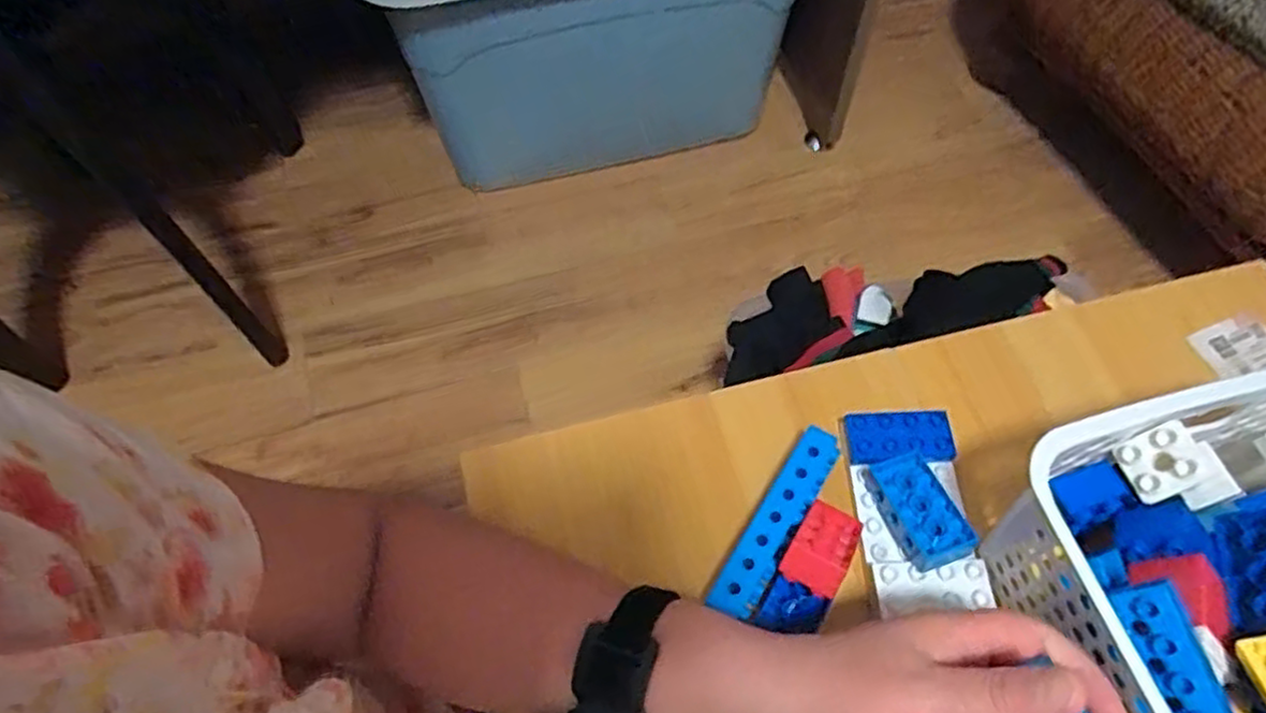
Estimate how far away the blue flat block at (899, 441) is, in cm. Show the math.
Opposite edges: (845, 440), (952, 434)
True span: about 6.6 cm
Apparent span = sqrt((952 - 845)^2 + (440 - 434)^2) = 107 px
Focal length: about 730 px
Depth = focal length * true span / apparent span = 730 * 6.6 / 107 = 45.0 cm
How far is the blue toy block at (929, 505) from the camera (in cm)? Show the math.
Opposite edges: (887, 460), (951, 562)
True span: about 6.8 cm
Apparent span = sqrt((951 - 887)^2 + (562 - 460)^2) = 120 px
Depth = focal length * true span / apparent span = 730 * 6.8 / 120 = 41.4 cm
